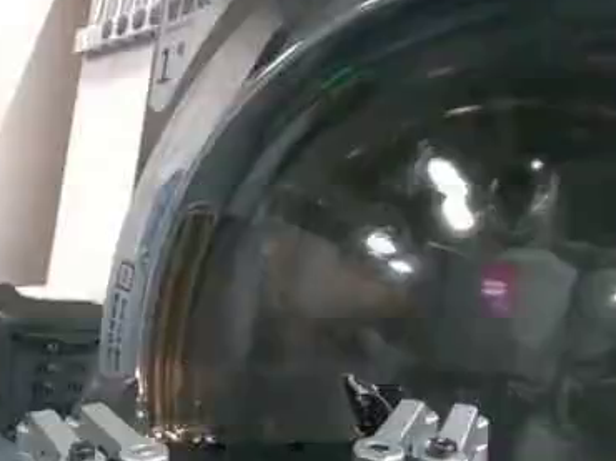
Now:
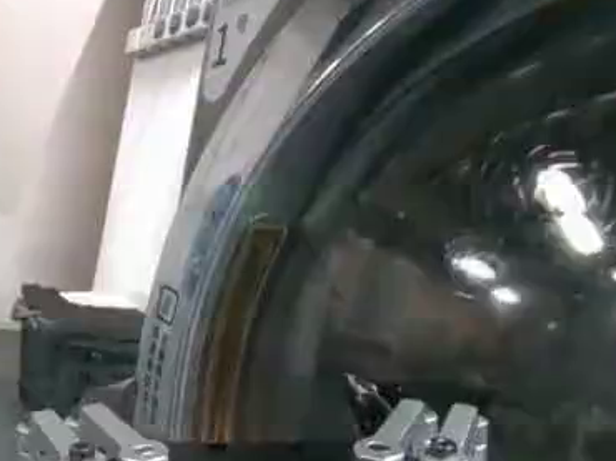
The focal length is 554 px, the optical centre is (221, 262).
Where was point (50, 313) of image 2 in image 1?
[7, 308]
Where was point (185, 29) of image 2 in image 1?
[132, 30]
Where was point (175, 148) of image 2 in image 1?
[125, 146]
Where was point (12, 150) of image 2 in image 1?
out of view
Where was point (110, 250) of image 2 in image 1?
[63, 245]
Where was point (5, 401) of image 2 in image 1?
out of view
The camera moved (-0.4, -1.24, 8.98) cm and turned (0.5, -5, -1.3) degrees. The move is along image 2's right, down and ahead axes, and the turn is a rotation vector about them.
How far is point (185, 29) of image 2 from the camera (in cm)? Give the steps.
In image 1: (132, 30)
Lens distortion: small
Without the rotation = (132, 30) rotated by (-0.5, 5, 1.3) degrees = (186, 36)
Shift in y = 36 − 29 = 7 px, too small to triangulate
Depth ≈ 185.3 cm
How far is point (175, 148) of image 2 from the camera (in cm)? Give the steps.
In image 1: (125, 146)
Lens distortion: small
Without the rotation = (125, 146) rotated by (-0.5, 5, 1.3) degrees = (177, 151)
Shift in y = 151 − 148 = 3 px, too small to triangulate
Depth ≈ 193.9 cm
